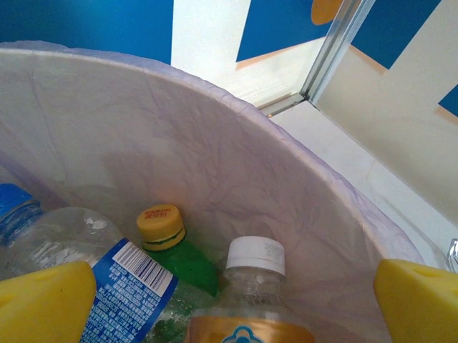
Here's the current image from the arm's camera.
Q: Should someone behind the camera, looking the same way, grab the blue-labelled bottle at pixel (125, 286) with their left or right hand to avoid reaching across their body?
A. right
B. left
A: B
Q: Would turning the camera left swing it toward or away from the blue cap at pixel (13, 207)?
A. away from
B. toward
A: B
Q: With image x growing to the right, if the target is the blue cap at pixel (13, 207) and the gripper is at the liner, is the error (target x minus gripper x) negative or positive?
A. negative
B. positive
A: A
